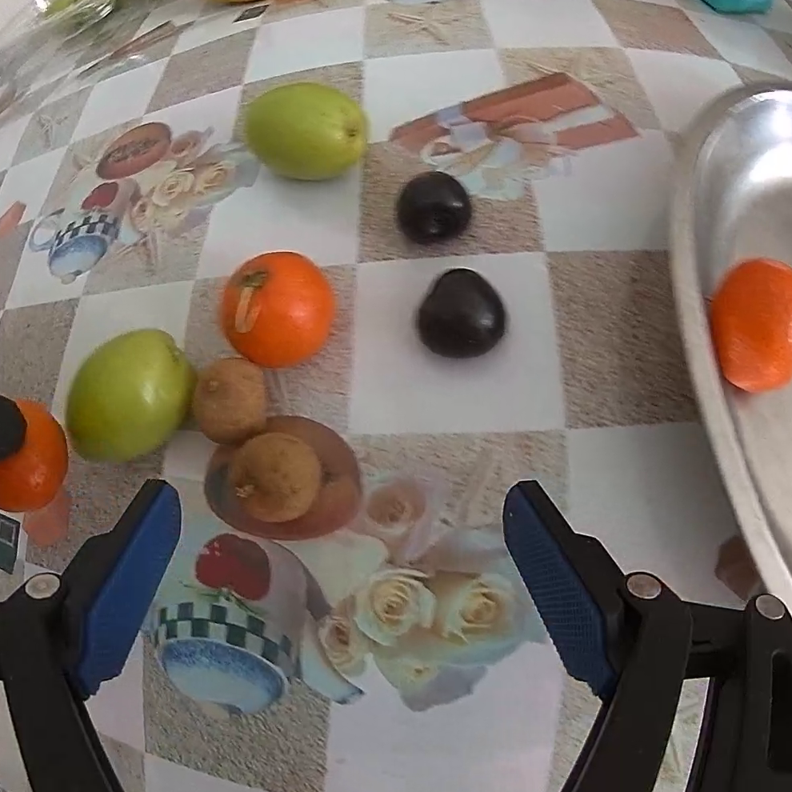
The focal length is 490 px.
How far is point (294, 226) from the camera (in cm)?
18.6
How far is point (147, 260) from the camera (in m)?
0.203
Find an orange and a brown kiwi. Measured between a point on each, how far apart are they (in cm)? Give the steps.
Orange: at (280, 302), depth ≈ 13.9 cm
Brown kiwi: at (275, 476), depth ≈ 12.7 cm
Gap across the image ≈ 4.7 cm
Depth gap = 13.9 − 12.7 = 1.2 cm
Distance = √(gap across the image² + depth gap²) = √(4.7² + 1.2²) = 4.9 cm
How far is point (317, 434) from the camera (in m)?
0.152
